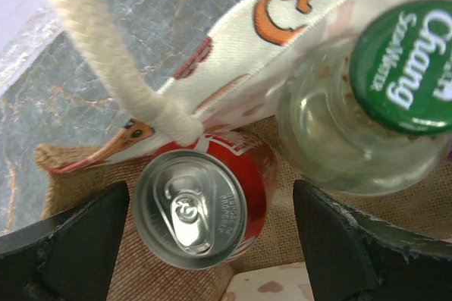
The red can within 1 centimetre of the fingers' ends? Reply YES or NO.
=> NO
